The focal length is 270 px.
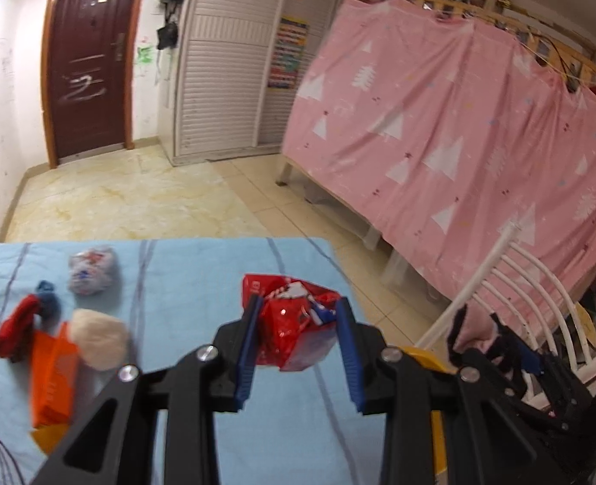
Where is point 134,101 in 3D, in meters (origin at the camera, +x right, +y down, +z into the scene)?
(-1.490, -1.281, 1.830)

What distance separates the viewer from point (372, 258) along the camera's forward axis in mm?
1583

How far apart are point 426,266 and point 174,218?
4.724ft

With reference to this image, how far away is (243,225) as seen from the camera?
1.582 metres

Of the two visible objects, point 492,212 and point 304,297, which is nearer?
point 304,297

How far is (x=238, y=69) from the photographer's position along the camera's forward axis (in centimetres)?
173.6

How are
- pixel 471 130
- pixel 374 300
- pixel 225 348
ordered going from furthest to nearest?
pixel 374 300 → pixel 471 130 → pixel 225 348

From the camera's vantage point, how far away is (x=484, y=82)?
850 mm

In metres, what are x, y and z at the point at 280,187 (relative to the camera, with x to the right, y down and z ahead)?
(-0.131, -0.426, 2.025)

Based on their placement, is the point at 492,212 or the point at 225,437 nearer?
the point at 225,437

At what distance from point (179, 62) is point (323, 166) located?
1280 mm

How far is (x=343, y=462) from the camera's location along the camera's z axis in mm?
159

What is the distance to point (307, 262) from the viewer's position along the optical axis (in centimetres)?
33.6

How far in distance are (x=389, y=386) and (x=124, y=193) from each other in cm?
198.9

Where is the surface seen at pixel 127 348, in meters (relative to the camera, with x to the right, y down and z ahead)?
(-0.158, 0.098, 0.195)

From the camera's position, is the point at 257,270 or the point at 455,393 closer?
the point at 455,393

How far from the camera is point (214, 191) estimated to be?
1801mm

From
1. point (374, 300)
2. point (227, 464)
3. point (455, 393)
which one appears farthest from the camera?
point (374, 300)

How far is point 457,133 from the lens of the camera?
40.71 inches

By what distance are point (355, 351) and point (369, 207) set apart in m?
1.410

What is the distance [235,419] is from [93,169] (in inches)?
95.12

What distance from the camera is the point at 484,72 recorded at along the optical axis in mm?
834

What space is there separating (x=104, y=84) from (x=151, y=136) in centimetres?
75.7
